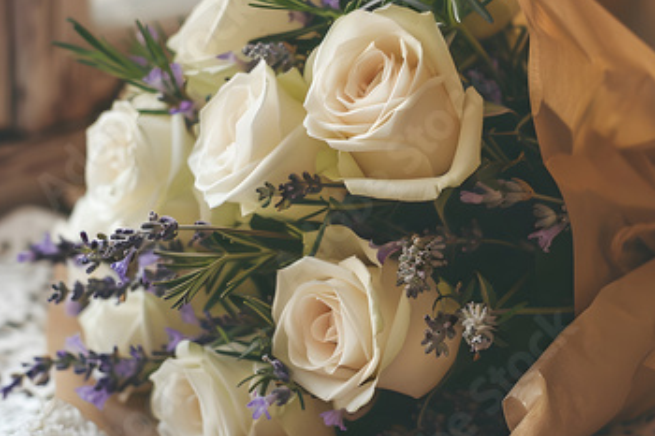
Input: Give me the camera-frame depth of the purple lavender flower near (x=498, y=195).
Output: About 45 centimetres from the camera.
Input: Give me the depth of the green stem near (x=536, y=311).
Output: About 47 centimetres from the camera.
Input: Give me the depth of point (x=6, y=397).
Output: About 52 centimetres from the camera.
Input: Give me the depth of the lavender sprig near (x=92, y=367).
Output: About 49 centimetres from the camera.
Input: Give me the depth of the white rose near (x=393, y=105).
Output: About 43 centimetres from the camera.
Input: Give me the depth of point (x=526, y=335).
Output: About 48 centimetres from the camera.
